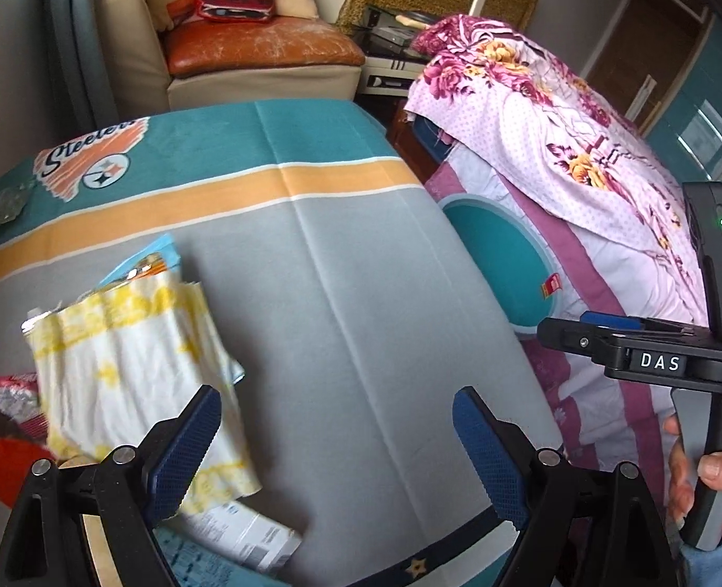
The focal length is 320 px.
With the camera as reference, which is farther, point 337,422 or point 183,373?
point 337,422

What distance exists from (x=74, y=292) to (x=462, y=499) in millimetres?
347

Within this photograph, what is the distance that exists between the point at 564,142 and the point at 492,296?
1.321 ft

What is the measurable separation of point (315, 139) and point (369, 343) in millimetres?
256

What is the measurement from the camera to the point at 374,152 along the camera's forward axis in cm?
36.3

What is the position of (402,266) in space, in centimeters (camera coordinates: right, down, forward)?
(3.7, -2.4, 28.4)

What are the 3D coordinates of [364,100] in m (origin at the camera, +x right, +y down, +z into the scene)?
(0.032, -0.894, 1.301)

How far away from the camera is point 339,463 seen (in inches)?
7.45

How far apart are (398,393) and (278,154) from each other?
26.9 cm

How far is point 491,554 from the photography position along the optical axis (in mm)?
173

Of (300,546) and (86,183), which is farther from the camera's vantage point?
(86,183)

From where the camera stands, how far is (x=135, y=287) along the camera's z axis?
5.46 inches

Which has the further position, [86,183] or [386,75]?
[386,75]

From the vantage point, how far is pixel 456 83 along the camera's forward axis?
0.585 meters

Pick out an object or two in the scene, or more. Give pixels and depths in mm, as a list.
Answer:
- yellow-and-white wrapper (133,363): 133 mm
- white packet (244,534): 130 mm
- grey tablecloth (343,305): 249 mm

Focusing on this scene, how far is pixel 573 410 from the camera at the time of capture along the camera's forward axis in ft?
1.672

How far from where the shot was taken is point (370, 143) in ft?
1.217

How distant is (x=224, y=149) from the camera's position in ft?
1.005
